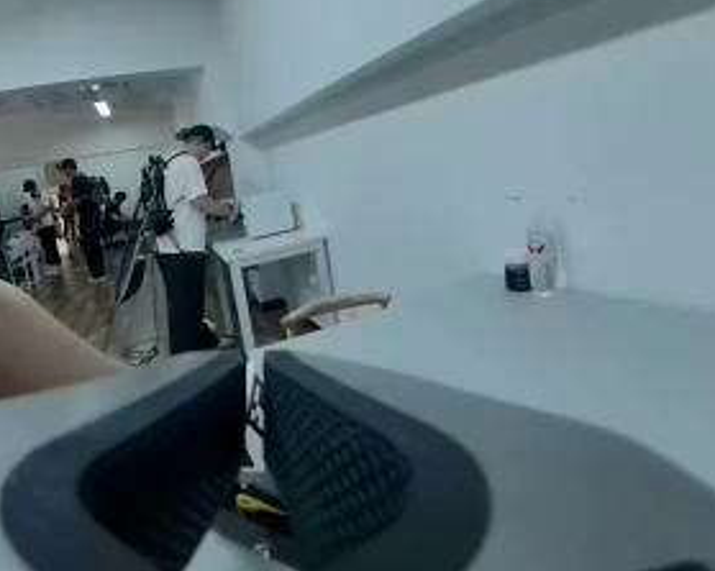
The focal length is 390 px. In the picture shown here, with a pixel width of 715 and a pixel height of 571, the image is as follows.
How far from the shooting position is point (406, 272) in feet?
5.367

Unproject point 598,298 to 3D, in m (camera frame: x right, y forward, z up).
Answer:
(0.585, 0.945, -0.057)

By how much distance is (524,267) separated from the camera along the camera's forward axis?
105.0 centimetres

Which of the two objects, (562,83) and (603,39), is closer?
(603,39)

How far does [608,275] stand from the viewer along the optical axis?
3.031 feet

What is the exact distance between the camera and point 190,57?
241.3 cm

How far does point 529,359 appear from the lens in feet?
2.584

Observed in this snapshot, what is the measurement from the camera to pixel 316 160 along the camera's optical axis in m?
1.992

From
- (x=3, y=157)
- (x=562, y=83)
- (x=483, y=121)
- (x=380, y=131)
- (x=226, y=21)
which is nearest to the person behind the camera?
(x=562, y=83)

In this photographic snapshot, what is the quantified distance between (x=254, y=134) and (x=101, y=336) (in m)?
2.072

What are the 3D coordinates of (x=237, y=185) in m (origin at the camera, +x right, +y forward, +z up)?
(-1.002, 3.086, 0.819)

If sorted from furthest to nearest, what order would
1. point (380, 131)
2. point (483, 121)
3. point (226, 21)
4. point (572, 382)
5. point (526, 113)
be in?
1. point (226, 21)
2. point (380, 131)
3. point (483, 121)
4. point (526, 113)
5. point (572, 382)

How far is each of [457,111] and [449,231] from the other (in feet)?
1.326

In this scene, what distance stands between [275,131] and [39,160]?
10.201 ft

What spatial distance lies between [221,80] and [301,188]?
4.123 feet

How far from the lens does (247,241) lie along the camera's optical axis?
87.55 inches

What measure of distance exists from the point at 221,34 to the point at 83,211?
2652 mm

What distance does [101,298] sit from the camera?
144.03 inches

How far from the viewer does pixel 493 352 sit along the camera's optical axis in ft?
2.759

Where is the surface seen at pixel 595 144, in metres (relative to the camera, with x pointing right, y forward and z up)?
(0.561, 0.827, 0.283)

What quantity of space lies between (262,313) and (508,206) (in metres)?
2.281

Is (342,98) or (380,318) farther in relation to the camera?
(342,98)

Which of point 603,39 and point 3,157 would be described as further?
point 3,157
